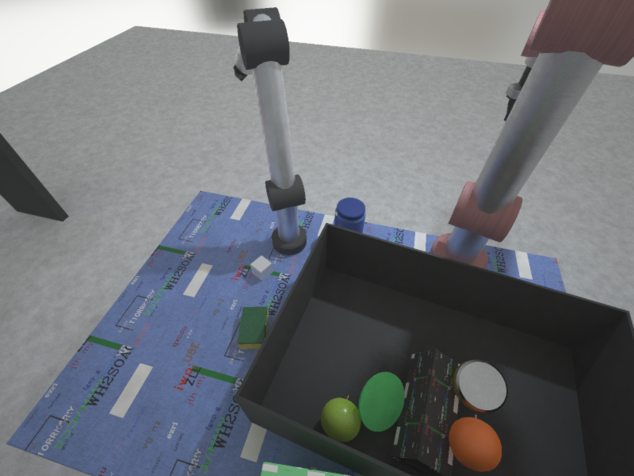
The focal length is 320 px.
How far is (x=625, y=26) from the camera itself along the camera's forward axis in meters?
0.39

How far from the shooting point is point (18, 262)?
198.5 cm

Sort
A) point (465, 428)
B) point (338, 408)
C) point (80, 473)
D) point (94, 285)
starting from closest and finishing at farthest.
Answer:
point (465, 428) → point (338, 408) → point (80, 473) → point (94, 285)

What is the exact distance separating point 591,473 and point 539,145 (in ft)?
1.89

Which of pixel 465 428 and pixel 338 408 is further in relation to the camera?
pixel 338 408

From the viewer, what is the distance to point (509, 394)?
2.125 feet

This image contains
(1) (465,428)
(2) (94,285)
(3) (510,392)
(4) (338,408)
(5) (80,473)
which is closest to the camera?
(1) (465,428)

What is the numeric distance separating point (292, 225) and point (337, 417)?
0.45 metres

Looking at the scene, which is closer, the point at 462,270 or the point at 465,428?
the point at 465,428

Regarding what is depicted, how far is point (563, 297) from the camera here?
0.62 metres

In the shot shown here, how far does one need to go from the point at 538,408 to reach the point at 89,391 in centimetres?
90.5

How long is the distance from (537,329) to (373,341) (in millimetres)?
367

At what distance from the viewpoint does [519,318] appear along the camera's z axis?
70.7cm

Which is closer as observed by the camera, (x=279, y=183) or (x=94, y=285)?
(x=279, y=183)

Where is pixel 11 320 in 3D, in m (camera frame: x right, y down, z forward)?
(-1.661, 0.450, 1.727)

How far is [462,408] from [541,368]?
0.21 metres

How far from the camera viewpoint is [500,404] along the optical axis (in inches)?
21.34

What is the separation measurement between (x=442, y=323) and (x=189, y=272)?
65.2cm

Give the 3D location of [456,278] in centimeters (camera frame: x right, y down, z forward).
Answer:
(30.5, 8.9, 69.2)

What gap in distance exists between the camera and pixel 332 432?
1.815ft

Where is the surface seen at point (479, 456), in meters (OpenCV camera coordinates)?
(0.244, 0.328, 0.477)

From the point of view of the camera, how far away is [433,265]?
0.69 metres

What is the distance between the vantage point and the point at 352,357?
69.5 cm
